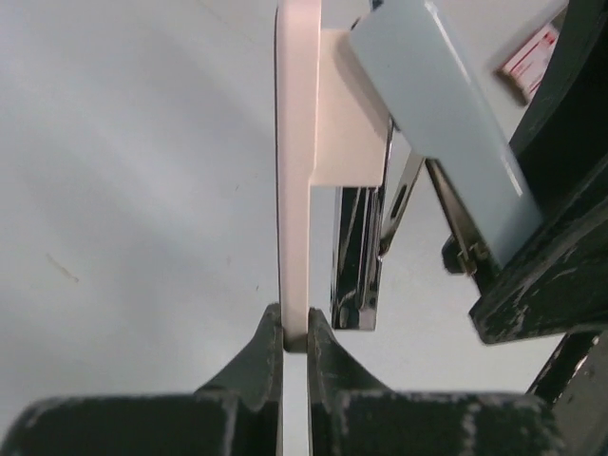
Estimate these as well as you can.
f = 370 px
Operator: closer one? the shiny metal magazine channel located at (358, 257) / the thin white base plate located at (296, 142)
Robot: the thin white base plate
Operator: I'm trying to figure out if pixel (186, 241) or pixel (494, 168) is closer to the camera. Which?
Robot: pixel (494, 168)
Operator: What is the distance between the camera and pixel (109, 140)?
Robot: 23.5 cm
Operator: Which is farther from the spot the photo was taken from, pixel (530, 159) or pixel (215, 284)?
Robot: pixel (215, 284)
Operator: How far away from the viewer does pixel (223, 334) sit?
Robot: 25.0 cm
Operator: Give me the depth of pixel (197, 294).
Robot: 24.6 cm
